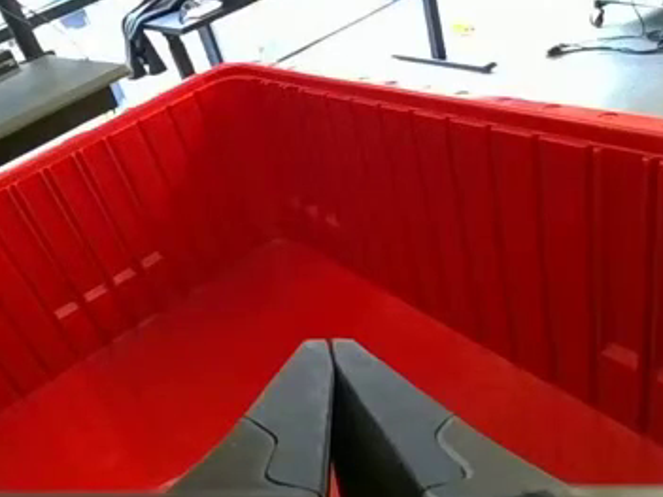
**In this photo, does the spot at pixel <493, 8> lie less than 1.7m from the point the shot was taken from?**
no

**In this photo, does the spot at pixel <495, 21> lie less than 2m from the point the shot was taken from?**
no

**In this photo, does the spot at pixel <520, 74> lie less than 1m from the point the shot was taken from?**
no

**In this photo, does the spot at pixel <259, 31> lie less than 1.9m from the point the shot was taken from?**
no

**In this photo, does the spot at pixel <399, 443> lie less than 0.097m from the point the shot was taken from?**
yes

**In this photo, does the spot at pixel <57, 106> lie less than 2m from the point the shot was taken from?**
yes

